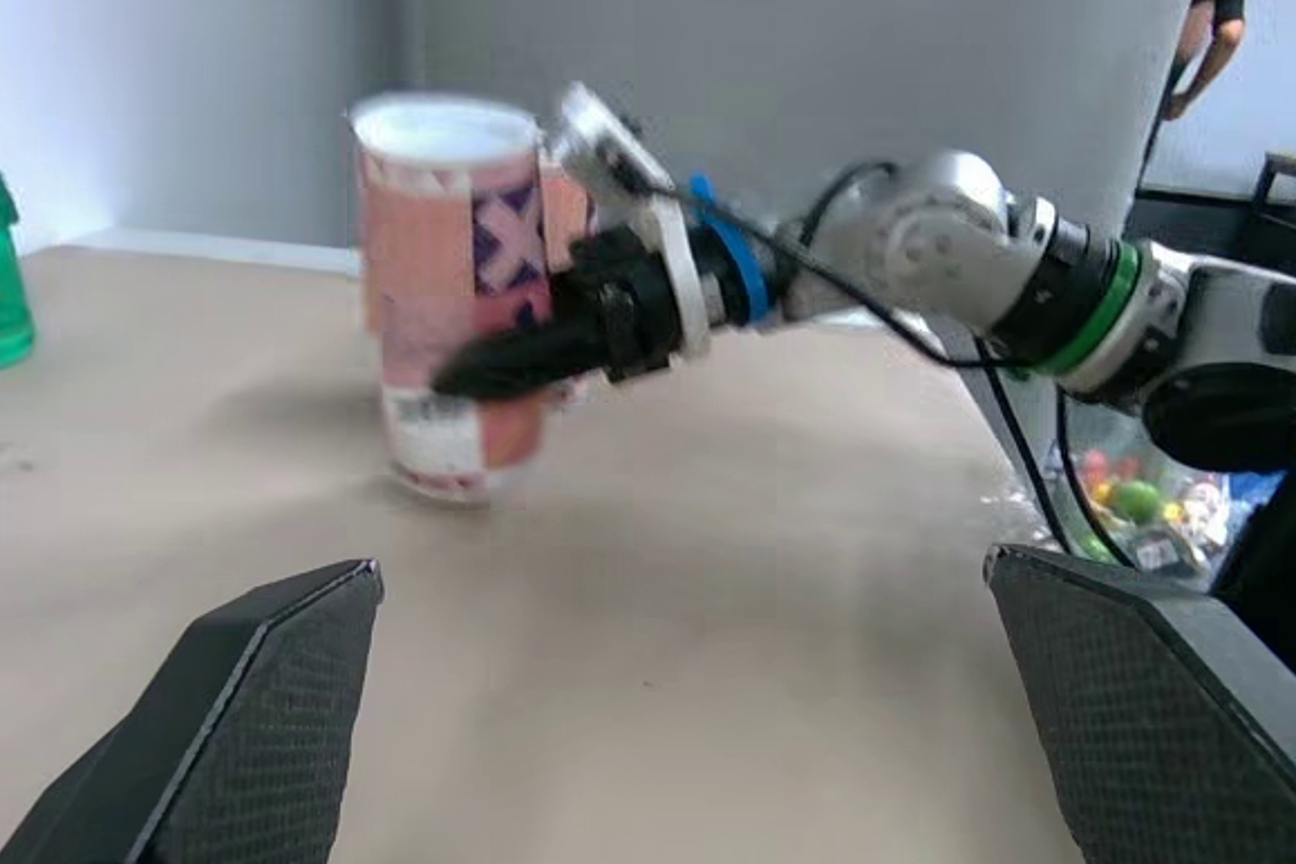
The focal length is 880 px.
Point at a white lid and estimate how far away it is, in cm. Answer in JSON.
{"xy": [412, 128], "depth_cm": 33.7}
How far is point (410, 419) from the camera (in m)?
0.378
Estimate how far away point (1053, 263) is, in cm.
36.1
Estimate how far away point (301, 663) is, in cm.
8.0
